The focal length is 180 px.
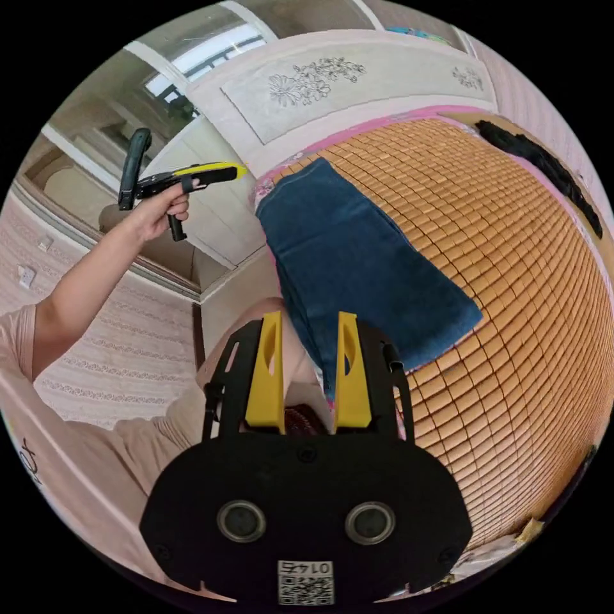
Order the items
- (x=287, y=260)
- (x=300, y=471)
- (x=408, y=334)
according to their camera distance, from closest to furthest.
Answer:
1. (x=300, y=471)
2. (x=408, y=334)
3. (x=287, y=260)

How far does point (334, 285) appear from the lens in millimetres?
314

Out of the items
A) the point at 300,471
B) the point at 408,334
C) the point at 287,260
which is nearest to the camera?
the point at 300,471

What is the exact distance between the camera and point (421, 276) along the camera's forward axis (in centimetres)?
24.7

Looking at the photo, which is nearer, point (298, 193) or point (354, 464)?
point (354, 464)

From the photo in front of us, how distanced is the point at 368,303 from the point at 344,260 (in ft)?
0.32

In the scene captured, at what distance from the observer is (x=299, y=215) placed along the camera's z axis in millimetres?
399

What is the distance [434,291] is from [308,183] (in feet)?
1.39

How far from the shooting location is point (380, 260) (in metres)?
0.29

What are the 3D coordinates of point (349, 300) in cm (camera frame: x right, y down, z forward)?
(6.8, -2.3, 29.3)

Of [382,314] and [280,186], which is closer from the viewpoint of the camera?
[382,314]

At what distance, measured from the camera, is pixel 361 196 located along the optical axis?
34.9 centimetres

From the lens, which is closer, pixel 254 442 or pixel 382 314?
pixel 254 442

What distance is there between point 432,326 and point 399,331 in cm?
5.0

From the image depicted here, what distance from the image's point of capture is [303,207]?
0.40 metres

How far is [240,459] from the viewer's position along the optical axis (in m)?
0.04

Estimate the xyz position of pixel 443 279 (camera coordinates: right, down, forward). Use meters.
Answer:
(0.207, -0.054, 0.227)

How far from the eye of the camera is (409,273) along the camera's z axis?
0.850ft

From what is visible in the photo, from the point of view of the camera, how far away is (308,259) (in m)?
0.35

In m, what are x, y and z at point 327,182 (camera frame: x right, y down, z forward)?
(0.050, -0.350, 0.402)

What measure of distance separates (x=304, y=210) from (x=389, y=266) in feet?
0.84

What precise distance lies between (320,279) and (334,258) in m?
0.05

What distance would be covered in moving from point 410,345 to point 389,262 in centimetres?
14.1
